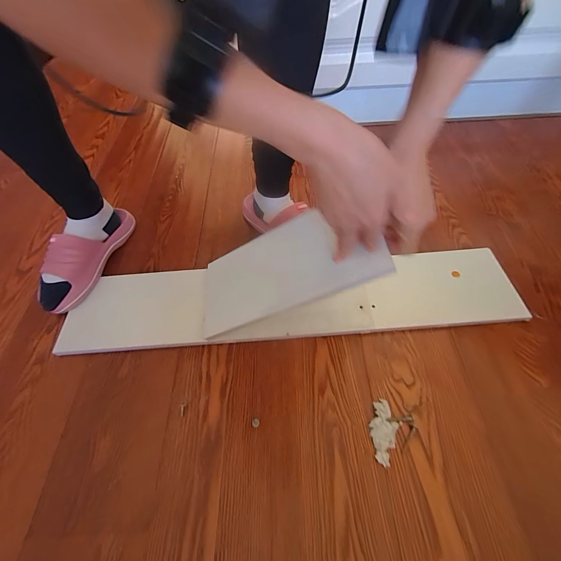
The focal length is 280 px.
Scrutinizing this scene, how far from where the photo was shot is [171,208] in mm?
637

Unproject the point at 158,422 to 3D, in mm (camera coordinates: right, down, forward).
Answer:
(-174, 203, 402)

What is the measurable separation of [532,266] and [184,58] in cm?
63.6

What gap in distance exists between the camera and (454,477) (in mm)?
358

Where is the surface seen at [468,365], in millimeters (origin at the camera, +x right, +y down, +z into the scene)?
(288, 131, 432)

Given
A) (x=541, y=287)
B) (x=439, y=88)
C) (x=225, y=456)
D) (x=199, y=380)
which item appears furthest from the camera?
(x=541, y=287)

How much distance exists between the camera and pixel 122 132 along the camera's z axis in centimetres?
77.6

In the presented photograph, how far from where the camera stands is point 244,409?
16.10 inches

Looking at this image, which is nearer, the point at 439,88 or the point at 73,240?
the point at 439,88

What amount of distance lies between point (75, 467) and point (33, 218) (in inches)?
21.08

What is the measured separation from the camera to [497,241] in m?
0.549

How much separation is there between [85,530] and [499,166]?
1.009m

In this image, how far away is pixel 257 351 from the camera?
45.3 cm

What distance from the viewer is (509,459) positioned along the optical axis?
37.0 cm

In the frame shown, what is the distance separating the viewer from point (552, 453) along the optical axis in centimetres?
37.1

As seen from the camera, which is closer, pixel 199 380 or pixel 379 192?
pixel 379 192

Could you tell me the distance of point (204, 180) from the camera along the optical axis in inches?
27.18

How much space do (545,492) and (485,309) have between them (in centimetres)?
25.1

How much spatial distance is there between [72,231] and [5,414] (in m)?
0.299

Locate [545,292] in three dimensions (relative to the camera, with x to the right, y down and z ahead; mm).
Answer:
(456, 21, 485)

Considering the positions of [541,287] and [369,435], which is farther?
[541,287]

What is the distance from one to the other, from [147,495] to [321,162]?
1.440 feet

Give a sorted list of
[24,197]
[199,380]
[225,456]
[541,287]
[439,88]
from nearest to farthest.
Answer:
[439,88], [225,456], [199,380], [541,287], [24,197]
